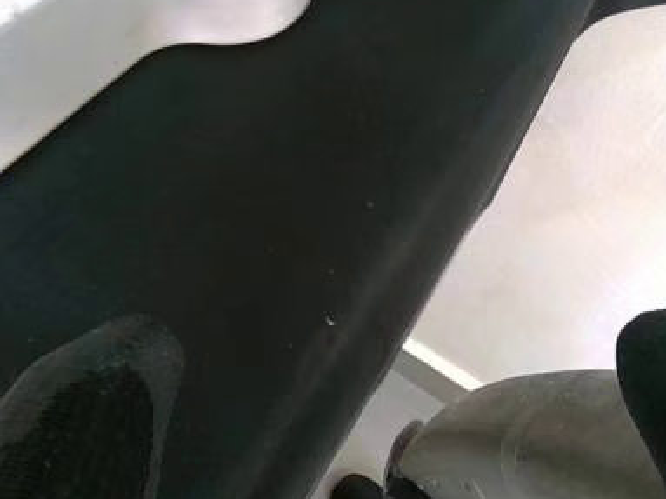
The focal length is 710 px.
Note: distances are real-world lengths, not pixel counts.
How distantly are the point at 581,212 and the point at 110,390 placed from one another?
589 millimetres

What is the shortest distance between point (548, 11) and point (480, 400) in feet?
0.92

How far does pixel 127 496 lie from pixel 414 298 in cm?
12.0

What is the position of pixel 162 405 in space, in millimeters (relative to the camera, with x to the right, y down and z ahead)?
(-22, 20, 91)

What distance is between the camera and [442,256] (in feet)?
0.65

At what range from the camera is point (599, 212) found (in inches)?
23.76

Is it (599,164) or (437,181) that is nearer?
(437,181)

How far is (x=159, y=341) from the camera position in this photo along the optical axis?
9.4 cm

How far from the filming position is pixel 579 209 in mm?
611

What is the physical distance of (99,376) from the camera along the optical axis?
79mm

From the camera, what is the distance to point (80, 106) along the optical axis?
7.17 inches

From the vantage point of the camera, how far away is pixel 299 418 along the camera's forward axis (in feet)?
0.52

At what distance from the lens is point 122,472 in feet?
0.26

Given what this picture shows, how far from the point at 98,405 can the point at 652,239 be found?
23.46 inches

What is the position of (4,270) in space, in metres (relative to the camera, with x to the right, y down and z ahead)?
(-0.070, 0.005, 0.153)

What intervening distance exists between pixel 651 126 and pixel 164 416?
0.51 meters

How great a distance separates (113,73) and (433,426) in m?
0.38

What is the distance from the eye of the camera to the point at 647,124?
1.703 ft

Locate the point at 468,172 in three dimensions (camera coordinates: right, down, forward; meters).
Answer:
(0.040, -0.022, 0.206)
